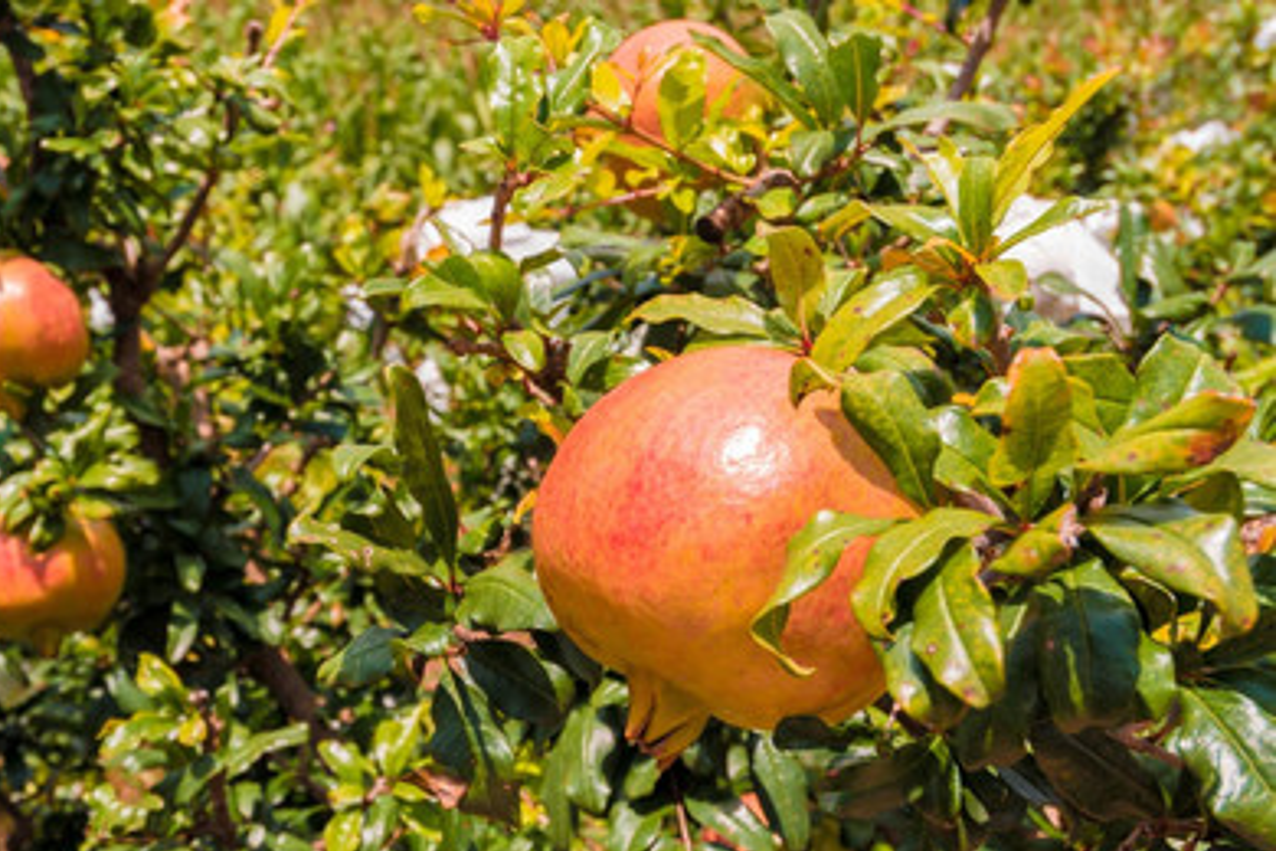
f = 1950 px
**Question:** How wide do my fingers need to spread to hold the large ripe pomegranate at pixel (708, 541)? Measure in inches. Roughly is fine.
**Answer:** Around 4 inches across.

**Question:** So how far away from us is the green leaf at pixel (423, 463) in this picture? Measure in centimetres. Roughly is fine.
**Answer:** About 60 centimetres from the camera.

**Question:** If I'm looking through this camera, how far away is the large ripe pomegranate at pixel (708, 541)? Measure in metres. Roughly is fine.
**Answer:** Estimated at 0.46 metres.

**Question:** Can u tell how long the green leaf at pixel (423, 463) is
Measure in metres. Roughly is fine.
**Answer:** Best guess, 0.06 metres.

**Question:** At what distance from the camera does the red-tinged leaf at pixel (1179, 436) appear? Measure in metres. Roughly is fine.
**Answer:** It's 0.42 metres away.

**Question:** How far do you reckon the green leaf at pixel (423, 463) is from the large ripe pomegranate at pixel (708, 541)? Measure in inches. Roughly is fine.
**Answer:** 6 inches or so.

